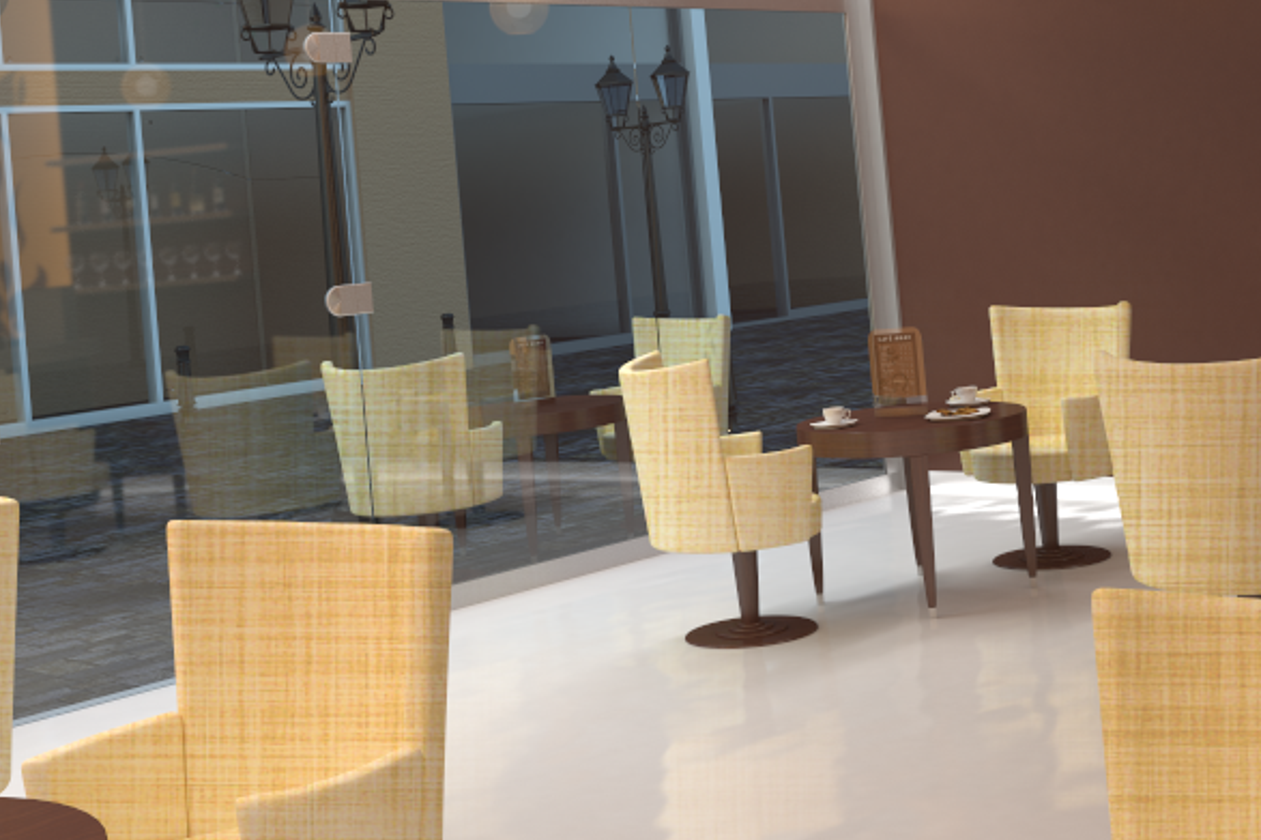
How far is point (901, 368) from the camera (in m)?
7.240
